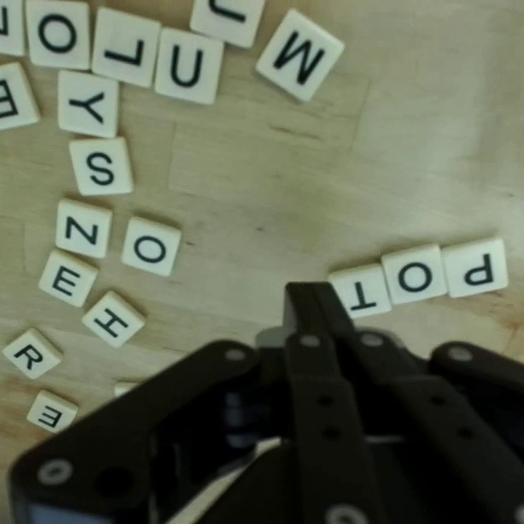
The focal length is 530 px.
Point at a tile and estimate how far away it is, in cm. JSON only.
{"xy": [304, 49], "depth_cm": 15.1}
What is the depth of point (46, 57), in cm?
16.2
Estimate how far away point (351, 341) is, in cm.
12.8
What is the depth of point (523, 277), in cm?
17.9
